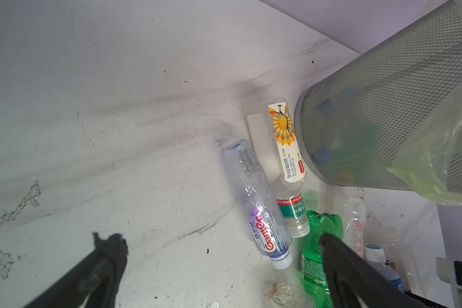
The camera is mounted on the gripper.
how wide would u say the purple-labelled bottle near 256,204 is
~51 millimeters.

how far away is the green bottle near 311,267 from the camera in this shot
~310 millimeters.

What depth would a depth sensor at the camera report for the purple-labelled bottle near 256,204?
~277 millimeters.

